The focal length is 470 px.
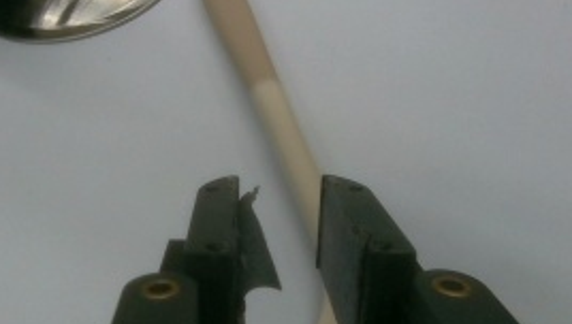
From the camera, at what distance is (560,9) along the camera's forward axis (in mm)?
279

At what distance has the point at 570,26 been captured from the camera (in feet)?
0.89

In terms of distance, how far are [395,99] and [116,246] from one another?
0.15 m

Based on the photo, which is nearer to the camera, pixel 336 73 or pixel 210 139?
pixel 210 139

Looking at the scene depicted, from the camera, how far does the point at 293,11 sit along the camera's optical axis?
280 millimetres

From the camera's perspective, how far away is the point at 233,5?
264 mm

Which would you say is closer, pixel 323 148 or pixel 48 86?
pixel 323 148

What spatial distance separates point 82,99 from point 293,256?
0.471ft

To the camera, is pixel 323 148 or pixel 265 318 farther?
pixel 323 148

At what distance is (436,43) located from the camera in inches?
10.43

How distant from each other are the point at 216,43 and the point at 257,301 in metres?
0.15

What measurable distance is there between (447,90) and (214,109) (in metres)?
0.12

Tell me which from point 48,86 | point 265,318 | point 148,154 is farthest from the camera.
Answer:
point 48,86

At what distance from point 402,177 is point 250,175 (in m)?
0.07

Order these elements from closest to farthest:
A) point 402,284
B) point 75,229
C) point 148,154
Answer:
point 402,284
point 75,229
point 148,154

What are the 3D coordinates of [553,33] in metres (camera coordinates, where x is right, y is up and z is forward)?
(0.143, 0.069, 0.269)

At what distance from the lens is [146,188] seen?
21.3 cm

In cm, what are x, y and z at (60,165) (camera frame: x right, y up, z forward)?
(-11.2, -0.2, 22.0)

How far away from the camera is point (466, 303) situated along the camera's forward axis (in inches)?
2.69

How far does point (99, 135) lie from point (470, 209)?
0.18 m

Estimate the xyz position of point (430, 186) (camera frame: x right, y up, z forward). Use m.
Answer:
(0.064, -0.011, 0.215)

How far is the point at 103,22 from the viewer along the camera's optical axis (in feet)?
0.90

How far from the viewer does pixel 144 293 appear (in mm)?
68
